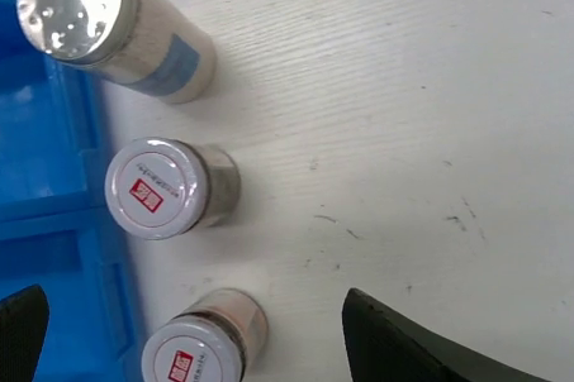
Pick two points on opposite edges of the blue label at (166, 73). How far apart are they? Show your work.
True size ≈ 4.0 cm
Edge pixels: (147, 94), (191, 47)
Size in the image = √((191 - 147)² + (94 - 47)²) = 64 px
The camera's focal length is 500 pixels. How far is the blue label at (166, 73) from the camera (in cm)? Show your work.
Distance = focal length · true size / size in the image = 500 · 4.0 / 64 = 31.2 cm
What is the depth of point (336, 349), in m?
0.366
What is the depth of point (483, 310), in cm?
33.3
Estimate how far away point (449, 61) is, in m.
0.321
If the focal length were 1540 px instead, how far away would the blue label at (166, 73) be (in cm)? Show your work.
Distance = focal length · true size / size in the image = 1540 · 4.0 / 64 = 96.2 cm
